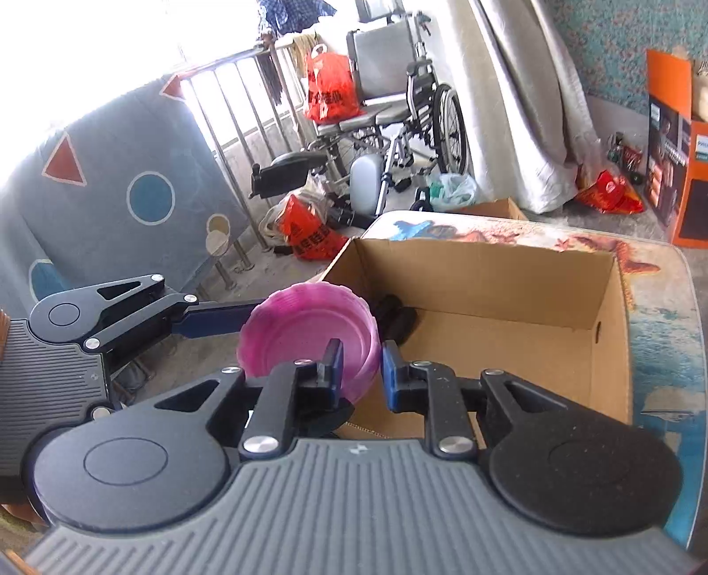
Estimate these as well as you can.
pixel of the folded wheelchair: (394, 115)
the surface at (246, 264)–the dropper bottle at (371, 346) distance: not found
